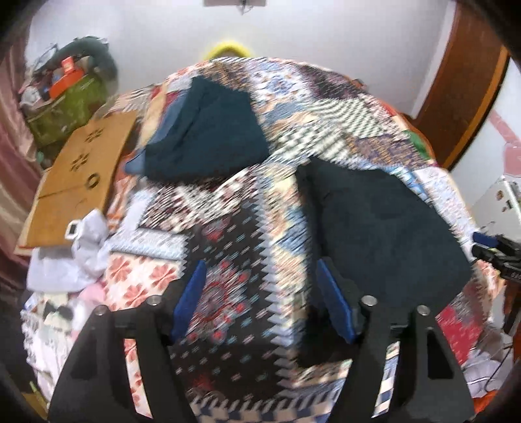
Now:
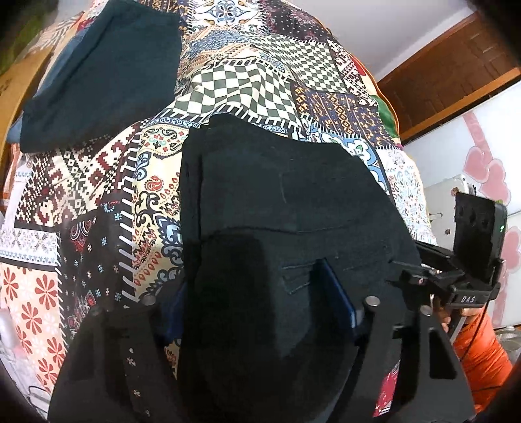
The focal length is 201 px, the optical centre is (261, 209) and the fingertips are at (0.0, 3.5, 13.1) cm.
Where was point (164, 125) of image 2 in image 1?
[274, 165]
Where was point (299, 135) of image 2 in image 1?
[355, 168]
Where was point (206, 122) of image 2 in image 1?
[299, 163]
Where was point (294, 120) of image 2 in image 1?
[350, 159]
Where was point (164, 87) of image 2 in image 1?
[261, 145]
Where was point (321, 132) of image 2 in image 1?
[370, 166]
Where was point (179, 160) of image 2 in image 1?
[291, 179]
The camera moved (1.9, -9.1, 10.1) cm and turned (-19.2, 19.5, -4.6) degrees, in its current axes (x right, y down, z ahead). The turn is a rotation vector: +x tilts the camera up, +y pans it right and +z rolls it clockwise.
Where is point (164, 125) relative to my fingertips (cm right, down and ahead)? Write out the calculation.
In image 1: (274, 165)
Lens distortion: too large to triangulate
Depth by eye: about 15.6 cm
Right of the camera: about -8.9 cm
Down from the camera: about -7.7 cm
From the fingertips = (right, down, depth) - fingertips = (-8.9, -7.7, 15.6) - (0.0, 3.5, 13.1) = (-8.9, -11.2, 2.5) cm
Would closing now pinch that exact spot? no
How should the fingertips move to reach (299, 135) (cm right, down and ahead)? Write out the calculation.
In image 1: (355, 168)
Lens distortion: small
Corrected for the turn = (355, 168) rotated by (19.2, -19.5, 4.6) degrees = (292, 103)
Disparity in y = 103 - 135 = -32 px
Pixels from centre = 103 - 209 = -106 px
Depth = (focal length * move down - pixels from centre * move ahead) / disparity = (201 * (-9.1) - (-106) * 10.1) / (-32) = (-1829.1 - (-1070.6)) / (-32) = -758.5 / (-32) = 23.7 cm
Right of the camera: about 4.8 cm
Down from the camera: about -9.4 cm
From the fingertips = (right, down, depth) - fingertips = (4.8, -9.4, 23.7) - (0.0, 3.5, 13.1) = (4.8, -12.9, 10.6) cm
Would closing now pinch that exact spot? no
